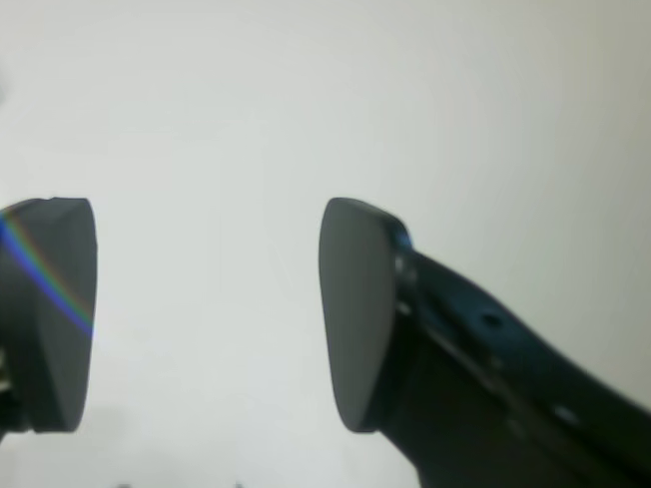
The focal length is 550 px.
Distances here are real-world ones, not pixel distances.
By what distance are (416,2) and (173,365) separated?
33.2 cm

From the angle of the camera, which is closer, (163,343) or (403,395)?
(403,395)

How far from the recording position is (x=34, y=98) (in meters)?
0.361

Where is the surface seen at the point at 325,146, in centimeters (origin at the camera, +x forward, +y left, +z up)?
(36.4, 0.2, 6.3)

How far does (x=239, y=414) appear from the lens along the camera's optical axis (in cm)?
27.2

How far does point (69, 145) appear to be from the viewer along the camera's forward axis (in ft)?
1.128

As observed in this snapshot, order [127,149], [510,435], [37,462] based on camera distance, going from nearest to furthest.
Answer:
[510,435]
[37,462]
[127,149]

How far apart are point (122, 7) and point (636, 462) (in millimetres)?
455

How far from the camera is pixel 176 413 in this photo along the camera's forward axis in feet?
0.879

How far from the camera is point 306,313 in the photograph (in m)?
0.304

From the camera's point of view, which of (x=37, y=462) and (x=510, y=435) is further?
(x=37, y=462)

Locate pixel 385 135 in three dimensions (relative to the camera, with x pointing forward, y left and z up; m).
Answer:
(0.374, -0.037, 0.071)

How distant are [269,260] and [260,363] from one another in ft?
0.204

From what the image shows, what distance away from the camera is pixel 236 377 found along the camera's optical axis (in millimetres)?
281

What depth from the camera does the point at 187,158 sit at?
34.8cm

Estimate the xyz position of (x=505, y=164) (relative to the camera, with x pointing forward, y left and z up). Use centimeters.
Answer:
(37.1, -11.1, 5.0)

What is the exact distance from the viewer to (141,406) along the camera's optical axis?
267 mm

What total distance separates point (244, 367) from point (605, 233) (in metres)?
0.227

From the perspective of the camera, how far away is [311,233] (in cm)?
33.0

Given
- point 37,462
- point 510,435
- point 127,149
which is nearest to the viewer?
point 510,435

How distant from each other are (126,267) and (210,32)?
203 millimetres

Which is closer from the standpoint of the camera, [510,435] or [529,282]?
[510,435]

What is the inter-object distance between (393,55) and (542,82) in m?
0.102
